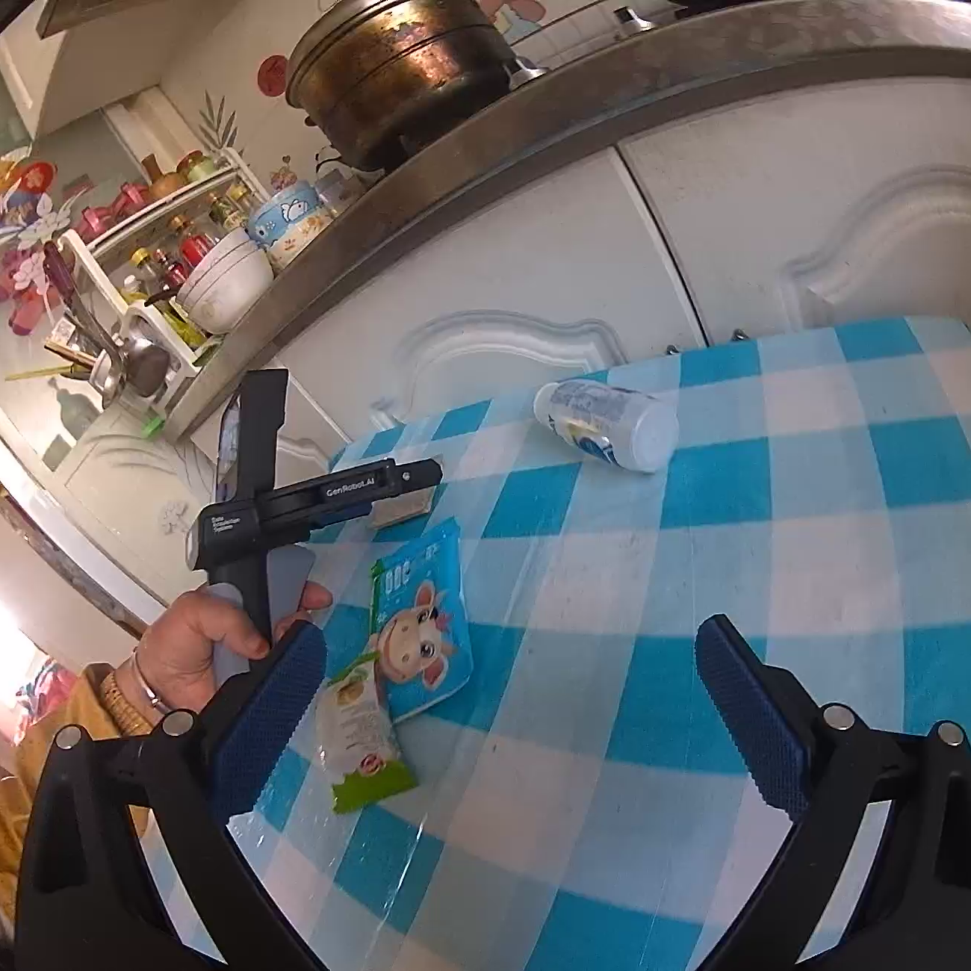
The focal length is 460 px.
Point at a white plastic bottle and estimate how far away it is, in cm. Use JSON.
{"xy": [621, 426], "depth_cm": 22.7}
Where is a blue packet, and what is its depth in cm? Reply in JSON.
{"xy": [418, 612], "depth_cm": 24.3}
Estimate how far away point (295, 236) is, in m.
0.52
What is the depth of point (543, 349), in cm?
35.7
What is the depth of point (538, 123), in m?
0.20
